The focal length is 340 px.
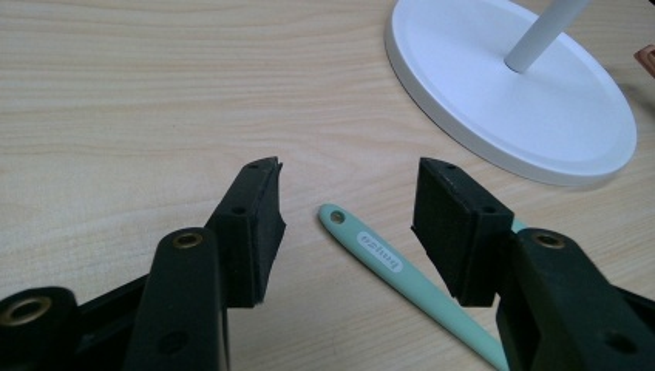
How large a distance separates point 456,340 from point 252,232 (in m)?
0.114

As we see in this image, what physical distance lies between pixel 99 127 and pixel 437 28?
9.40 inches

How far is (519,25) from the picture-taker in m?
0.299

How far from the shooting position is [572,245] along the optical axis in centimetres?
7.1

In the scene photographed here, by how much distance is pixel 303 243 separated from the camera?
0.150 meters

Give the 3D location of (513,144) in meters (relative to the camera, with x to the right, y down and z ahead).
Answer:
(0.118, -0.025, 0.208)

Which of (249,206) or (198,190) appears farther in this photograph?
(198,190)

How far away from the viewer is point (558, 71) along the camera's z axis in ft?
0.896

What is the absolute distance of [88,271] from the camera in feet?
0.402

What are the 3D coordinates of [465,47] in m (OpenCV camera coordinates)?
(0.107, -0.106, 0.255)

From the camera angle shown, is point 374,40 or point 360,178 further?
point 374,40

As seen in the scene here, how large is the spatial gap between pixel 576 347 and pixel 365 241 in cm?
10.4

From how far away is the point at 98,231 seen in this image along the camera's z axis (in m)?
0.131

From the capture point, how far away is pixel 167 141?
15.9cm

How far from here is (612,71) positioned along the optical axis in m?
0.325

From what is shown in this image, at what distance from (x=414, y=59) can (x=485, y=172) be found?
0.295 ft

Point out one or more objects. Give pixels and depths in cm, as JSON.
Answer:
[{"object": "pastry brush", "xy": [400, 271], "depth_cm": 14.8}]

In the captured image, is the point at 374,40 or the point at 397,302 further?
the point at 374,40
